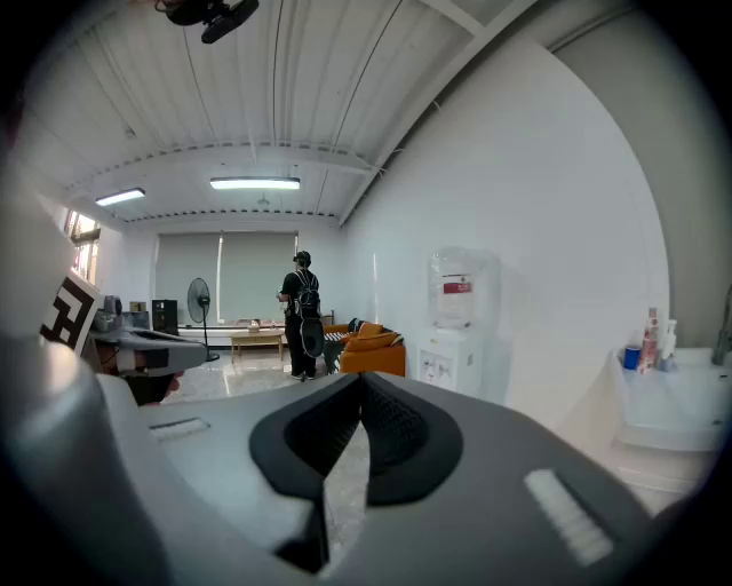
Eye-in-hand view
1. Please report the distance between the lens and the point at 378,208. Use cm. Leave out the unit.
273
2. As seen in the photo, which lies farther from the camera: the point at 224,206 or the point at 384,259?
point at 224,206
3. Find the distance between the point at 358,318 and the camera. Use cm. Leave out the unit.
345
